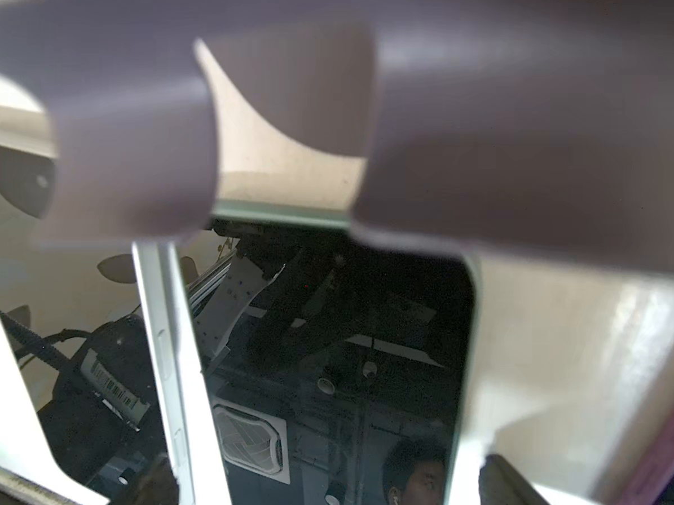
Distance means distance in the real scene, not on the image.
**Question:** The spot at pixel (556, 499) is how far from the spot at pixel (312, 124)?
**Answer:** 106 mm

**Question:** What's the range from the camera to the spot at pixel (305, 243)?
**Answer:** 84 mm

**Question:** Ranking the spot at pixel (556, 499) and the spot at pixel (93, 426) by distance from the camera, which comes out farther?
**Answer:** the spot at pixel (93, 426)

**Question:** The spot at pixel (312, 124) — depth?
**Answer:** 80 mm

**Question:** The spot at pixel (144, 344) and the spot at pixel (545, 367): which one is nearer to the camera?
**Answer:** the spot at pixel (545, 367)

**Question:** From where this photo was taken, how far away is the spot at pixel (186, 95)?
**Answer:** 86 mm

